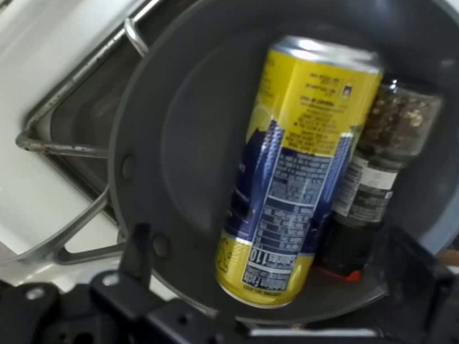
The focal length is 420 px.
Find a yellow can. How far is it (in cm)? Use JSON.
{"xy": [321, 74], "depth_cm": 20.4}
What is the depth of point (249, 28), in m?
0.230
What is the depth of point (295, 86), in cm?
20.9
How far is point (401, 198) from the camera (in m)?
0.270
